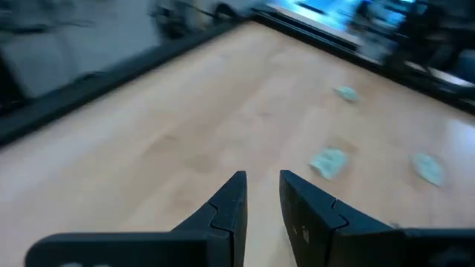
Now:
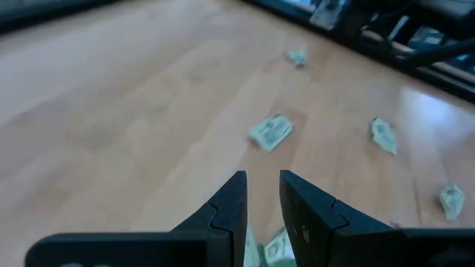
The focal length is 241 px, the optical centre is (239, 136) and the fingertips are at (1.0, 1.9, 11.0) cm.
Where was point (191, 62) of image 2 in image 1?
[260, 100]
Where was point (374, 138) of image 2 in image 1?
[419, 170]
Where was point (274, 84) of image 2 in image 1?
[327, 118]
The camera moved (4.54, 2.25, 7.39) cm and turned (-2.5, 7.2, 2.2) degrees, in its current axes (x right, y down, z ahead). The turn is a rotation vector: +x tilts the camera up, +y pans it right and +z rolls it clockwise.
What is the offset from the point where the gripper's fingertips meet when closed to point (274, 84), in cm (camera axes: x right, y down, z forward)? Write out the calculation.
Match in image 1: (327, 118)
Lens distortion: small
With the camera's turn undone = (327, 118) rotated by (2.5, -7.2, -2.2) degrees = (293, 106)
Shift in y = 106 - 84 = 22 px
Pixels from centre = 106 - 136 = -30 px
Depth = (focal length × move down - pixels from centre × move ahead) / shift = (241 × 2.25 - (-30) × 7.39) / 22 = (542.25 - (-221.7)) / 22 = 763.95 / 22 = 34.7 cm
Right of the camera = (x - centre x) × depth / focal length = (274 - 239) × 34.7 / 241 = 5.0 cm
Down from the camera = (y - centre y) × depth / focal length = (84 - 136) × 34.7 / 241 = -7.5 cm
Offset = (right, down, depth) - fingertips = (5.0, -7.5, 34.7) - (1.0, 1.9, 11.0) = (4.0, -9.4, 23.7) cm
Between the fingers? no
